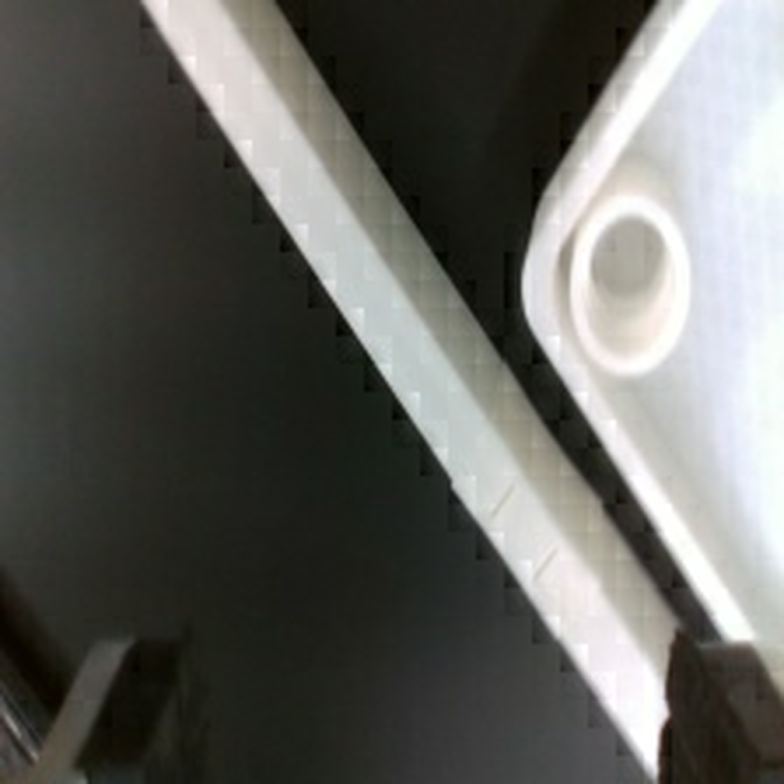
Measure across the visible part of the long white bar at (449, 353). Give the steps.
Actual span ≈ 3.7 cm
Edges: (394, 389), (482, 332)
Span in the image = √((482 - 394)² + (389 - 332)²) = 105 px
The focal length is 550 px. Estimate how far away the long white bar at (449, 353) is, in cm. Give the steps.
Distance = focal length · actual span / span in the image = 550 · 3.7 / 105 = 19.4 cm
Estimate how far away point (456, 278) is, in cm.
21.1
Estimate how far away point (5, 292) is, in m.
0.293
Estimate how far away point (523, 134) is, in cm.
19.0
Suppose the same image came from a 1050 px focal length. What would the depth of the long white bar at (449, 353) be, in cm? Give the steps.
Distance = focal length · actual span / span in the image = 1050 · 3.7 / 105 = 37.0 cm
